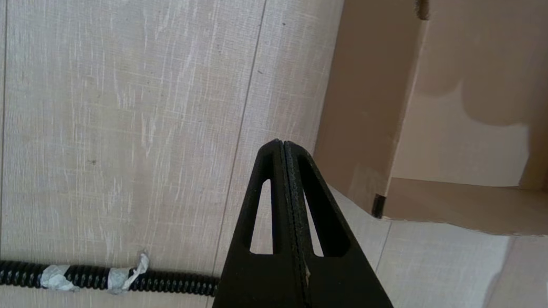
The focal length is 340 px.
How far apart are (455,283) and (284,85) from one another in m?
0.355

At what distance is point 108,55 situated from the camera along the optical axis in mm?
282

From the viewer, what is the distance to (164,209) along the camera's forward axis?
327 millimetres

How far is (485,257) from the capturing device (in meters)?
0.460

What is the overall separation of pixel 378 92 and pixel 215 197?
0.594 ft

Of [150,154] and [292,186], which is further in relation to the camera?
[150,154]

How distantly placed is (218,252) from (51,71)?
9.05 inches

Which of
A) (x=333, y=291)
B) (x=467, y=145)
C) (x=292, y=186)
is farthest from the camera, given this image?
(x=467, y=145)

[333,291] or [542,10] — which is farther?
[542,10]

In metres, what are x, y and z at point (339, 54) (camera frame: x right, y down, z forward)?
(0.060, -0.093, 0.326)

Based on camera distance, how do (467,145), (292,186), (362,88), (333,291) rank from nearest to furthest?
(333,291)
(292,186)
(362,88)
(467,145)

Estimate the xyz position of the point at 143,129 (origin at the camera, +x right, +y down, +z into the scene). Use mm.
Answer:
(-120, -22, 304)

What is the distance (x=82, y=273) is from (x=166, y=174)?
12.2 centimetres

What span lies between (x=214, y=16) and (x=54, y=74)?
14.4 centimetres

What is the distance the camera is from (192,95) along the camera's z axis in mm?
309

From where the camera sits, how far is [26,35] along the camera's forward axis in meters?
0.262

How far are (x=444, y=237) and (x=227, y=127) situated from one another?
12.15 inches

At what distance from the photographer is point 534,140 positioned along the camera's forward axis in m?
0.422

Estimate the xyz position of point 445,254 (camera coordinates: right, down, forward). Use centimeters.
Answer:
(21.7, 12.9, 44.0)

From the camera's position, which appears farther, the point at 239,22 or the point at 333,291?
the point at 239,22

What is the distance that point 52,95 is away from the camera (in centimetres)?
27.7

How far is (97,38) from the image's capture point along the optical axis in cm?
27.7

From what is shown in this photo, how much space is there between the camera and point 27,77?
26.9cm
